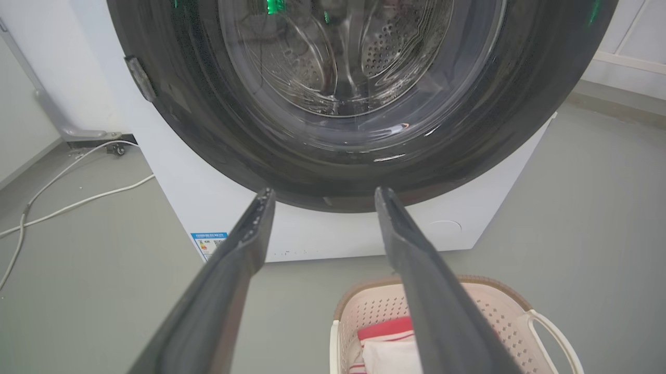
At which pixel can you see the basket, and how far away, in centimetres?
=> (497, 301), 41.0 centimeters
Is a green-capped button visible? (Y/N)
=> N.
